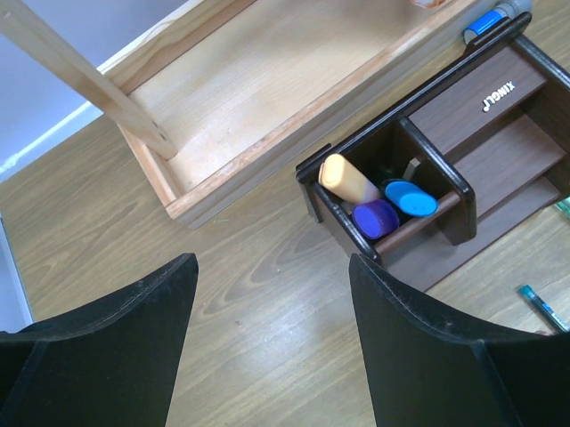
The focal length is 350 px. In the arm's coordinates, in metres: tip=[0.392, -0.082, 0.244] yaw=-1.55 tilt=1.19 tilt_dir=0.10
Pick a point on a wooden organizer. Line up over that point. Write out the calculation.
Wooden organizer: at (495, 165)
Spot straight below the gripper: (324, 301)
Offset right in the image ≈ 0.149 m
Offset up in the image ≈ 0.095 m
Image right, in the arm's axes = (cos(yaw), sin(yaw)) = (cos(-1.55), sin(-1.55)) = (0.021, -1.000)
Image up, in the arm's axes = (-sin(yaw), cos(yaw)) = (1.000, 0.021)
Move = offset right × image right + offset up × image up = 0.149 × (0.021, -1.000) + 0.095 × (1.000, 0.021) = (0.098, -0.147) m
Target = tip + move = (0.392, -0.082) + (0.098, -0.147) = (0.490, -0.229) m
Distance to move = √(0.098² + (-0.147)²) = 0.177 m
Lined up already (within 0.02 m)? 0.177 ≥ 0.02, so no
